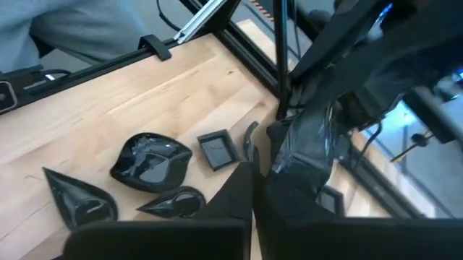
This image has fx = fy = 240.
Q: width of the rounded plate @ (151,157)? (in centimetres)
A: approx. 8.9 cm
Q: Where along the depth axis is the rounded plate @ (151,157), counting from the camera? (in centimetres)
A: approx. 30.9 cm
